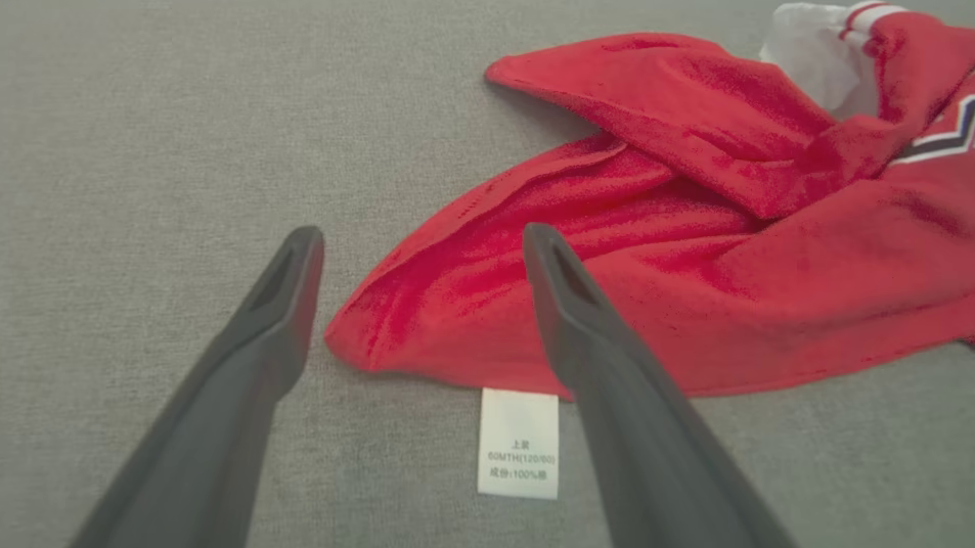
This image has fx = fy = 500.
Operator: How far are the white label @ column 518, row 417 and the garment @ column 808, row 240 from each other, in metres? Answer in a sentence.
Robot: distance from the white label @ column 518, row 417 to the garment @ column 808, row 240 is roughly 0.12 m
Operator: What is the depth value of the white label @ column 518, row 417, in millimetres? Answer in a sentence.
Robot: Along the camera's viewing axis, the white label @ column 518, row 417 is 169 mm out.
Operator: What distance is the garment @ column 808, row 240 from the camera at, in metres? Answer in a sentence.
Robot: Seen from the camera, the garment @ column 808, row 240 lies at a depth of 0.18 m.
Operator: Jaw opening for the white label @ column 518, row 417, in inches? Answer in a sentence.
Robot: The white label @ column 518, row 417 is roughly 1 in across.
